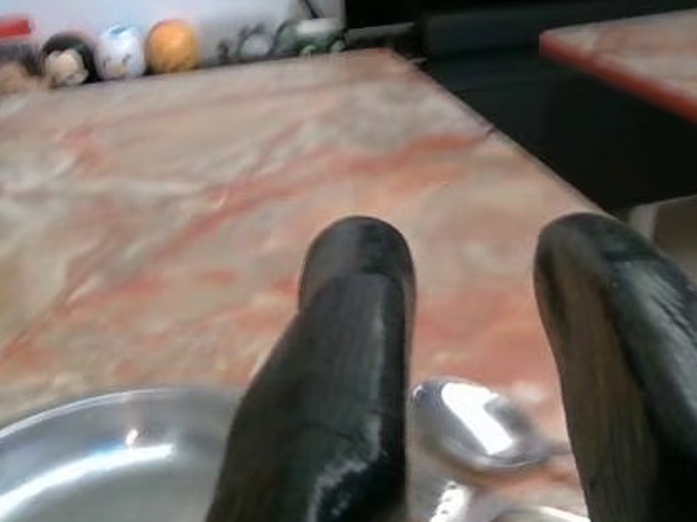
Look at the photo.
Need to know the nearer one: the surface at (521, 197) or the spoon at (474, 425). Reply in plain English.
The spoon at (474, 425).
The fork at (489, 504) is how far from the camera in mm? Reply in plain English.
262mm or so.
How far is the spoon at (474, 425) to the surface at (304, 161) in mm? Reply in plain English.
About 359mm.
Figure out whether the surface at (304, 161) or the surface at (309, 73) is nearer the camera. Reply in plain English.
The surface at (304, 161), by the look of it.
So how far away from us is the surface at (217, 511) in this picture in mm? Reply in plain English.
Around 70mm.
Is the surface at (193, 485) less than 700mm out from the lens? Answer yes or no.
Yes
Along the viewing direction, how far away is the surface at (69, 254) in mm? Reply in plain English.
The camera is 473mm from the surface at (69, 254).
